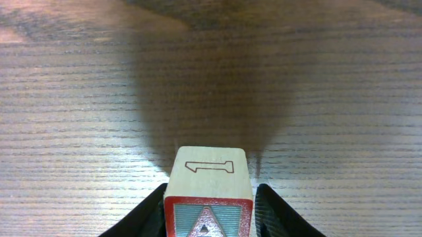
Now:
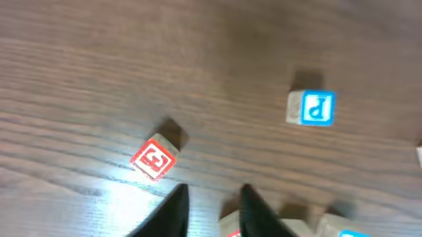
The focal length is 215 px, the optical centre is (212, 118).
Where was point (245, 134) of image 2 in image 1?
out of view
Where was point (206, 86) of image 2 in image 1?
out of view
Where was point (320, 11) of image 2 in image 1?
out of view
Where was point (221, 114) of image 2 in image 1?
out of view
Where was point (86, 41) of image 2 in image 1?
out of view
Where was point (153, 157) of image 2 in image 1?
out of view
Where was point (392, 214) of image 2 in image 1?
out of view
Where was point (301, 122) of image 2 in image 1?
out of view
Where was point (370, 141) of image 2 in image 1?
out of view
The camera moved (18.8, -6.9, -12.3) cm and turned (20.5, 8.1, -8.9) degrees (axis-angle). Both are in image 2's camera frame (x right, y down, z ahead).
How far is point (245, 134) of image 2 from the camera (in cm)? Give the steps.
Match in image 1: out of view, so can't triangulate
Estimated depth ≈ 21.6 cm
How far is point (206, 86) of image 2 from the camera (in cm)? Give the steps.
Match in image 1: out of view, so can't triangulate
Estimated depth ≈ 20.9 cm
